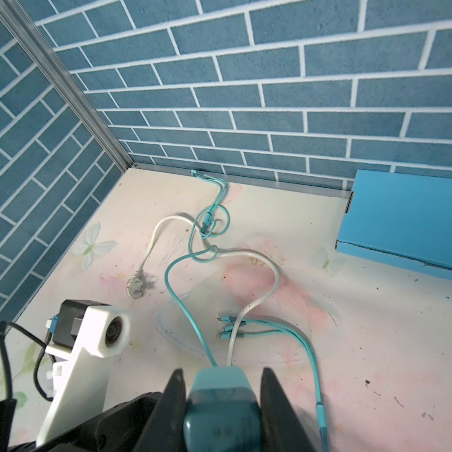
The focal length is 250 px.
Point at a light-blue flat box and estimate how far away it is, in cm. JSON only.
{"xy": [440, 231], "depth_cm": 31.9}
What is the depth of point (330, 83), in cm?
32.1
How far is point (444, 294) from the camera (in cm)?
30.9
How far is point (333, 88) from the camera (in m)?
0.324
